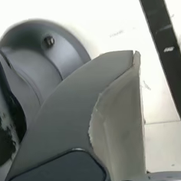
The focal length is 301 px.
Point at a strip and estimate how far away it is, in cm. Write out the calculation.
Pixel: (162, 36)
Endpoints: (152, 38), (174, 31)
Size in pixels = √((174 − 152)² + (38 − 31)²) = 23 px
True size ≈ 1.9 cm
Distance from the camera = focal length × true size / size in pixels = 301 × 1.9 / 23 = 24.9 cm
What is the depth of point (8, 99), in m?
0.217
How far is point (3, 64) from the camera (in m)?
0.223
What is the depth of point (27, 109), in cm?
22.8
